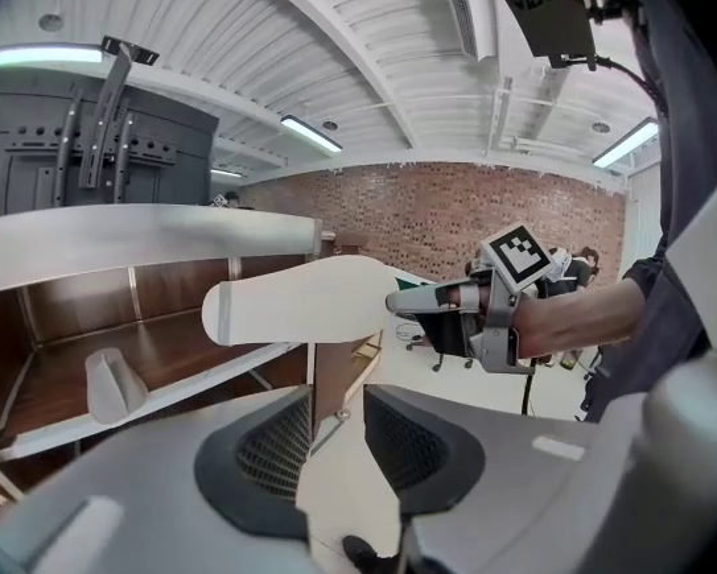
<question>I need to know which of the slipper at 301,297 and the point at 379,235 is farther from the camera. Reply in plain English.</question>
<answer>Checking the slipper at 301,297 against the point at 379,235, the farther from the camera turns out to be the point at 379,235.</answer>
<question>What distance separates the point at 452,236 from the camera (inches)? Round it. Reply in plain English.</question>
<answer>Looking through the camera, the point at 452,236 is about 117 inches away.</answer>
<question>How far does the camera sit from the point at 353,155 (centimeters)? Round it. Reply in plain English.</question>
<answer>The point at 353,155 lies at roughly 351 centimeters from the camera.</answer>
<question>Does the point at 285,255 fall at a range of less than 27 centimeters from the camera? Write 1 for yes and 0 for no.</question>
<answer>0</answer>
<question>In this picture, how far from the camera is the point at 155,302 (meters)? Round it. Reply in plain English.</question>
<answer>Along the camera's viewing axis, the point at 155,302 is 0.45 meters out.</answer>
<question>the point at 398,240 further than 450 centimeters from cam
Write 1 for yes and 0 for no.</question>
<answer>0</answer>
